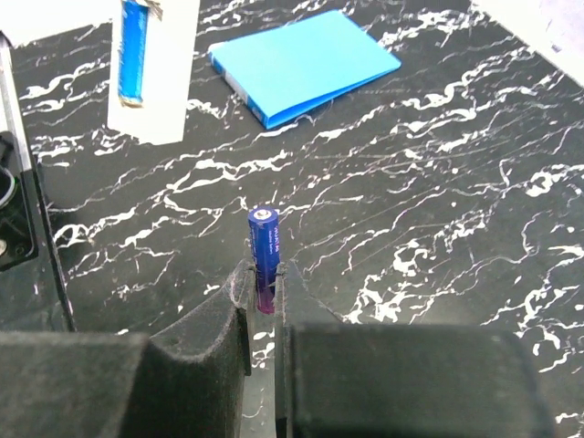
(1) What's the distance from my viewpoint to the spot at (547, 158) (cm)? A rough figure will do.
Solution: 48 cm
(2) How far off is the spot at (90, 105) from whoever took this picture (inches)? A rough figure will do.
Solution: 21 in
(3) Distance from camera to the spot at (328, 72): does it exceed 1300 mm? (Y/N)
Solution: N
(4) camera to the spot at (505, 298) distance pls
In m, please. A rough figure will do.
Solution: 0.39 m
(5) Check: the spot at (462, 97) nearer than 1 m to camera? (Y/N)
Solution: Y
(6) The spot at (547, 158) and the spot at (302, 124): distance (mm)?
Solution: 304 mm
